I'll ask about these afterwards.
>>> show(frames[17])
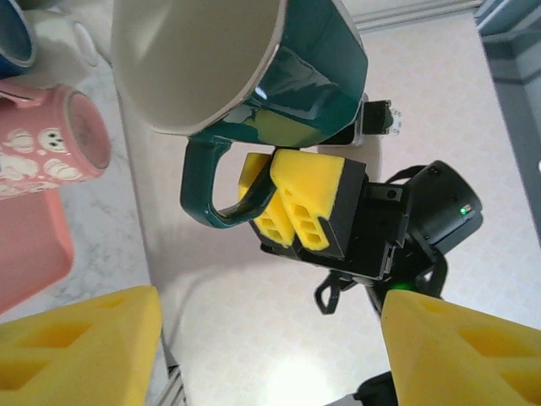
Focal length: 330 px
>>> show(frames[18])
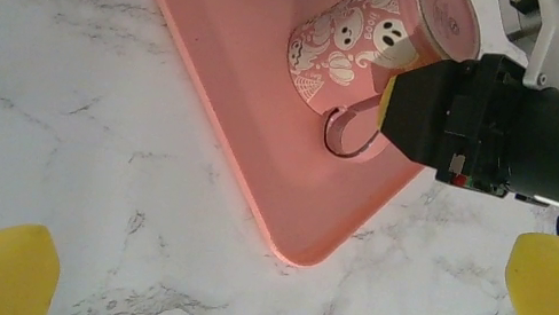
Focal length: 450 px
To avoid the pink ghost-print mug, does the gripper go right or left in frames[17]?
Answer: Right
